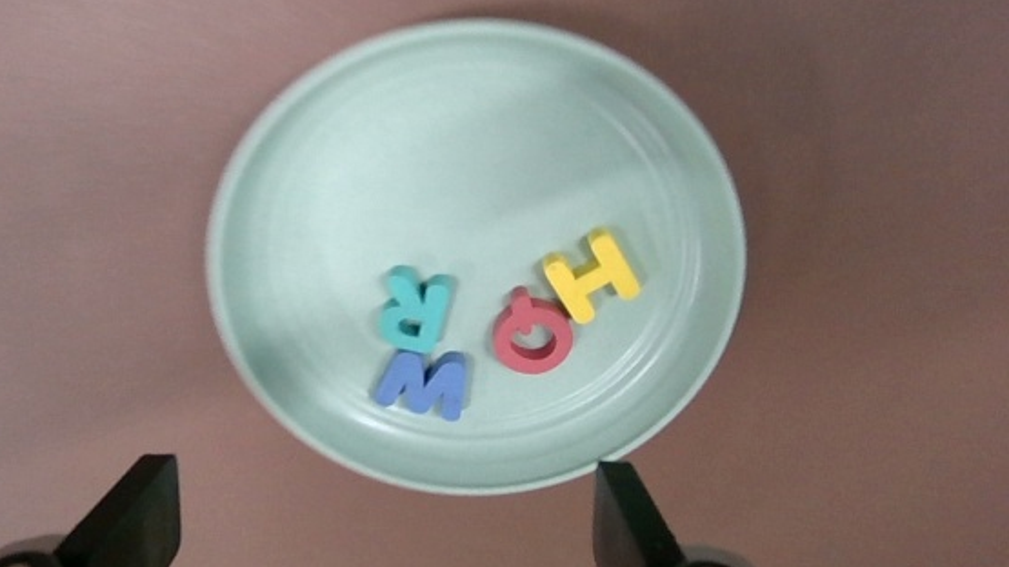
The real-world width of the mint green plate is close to 196 millimetres.
